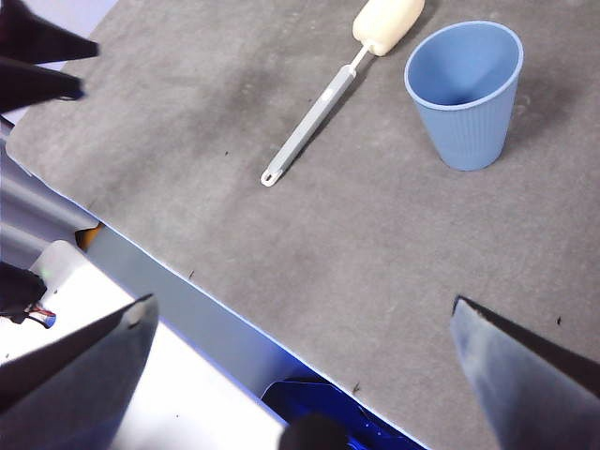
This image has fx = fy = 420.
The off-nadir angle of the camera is 34°.
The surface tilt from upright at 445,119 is 6°.
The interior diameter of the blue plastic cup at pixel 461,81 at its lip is 7.4 cm.
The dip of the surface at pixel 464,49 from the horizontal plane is 81°.
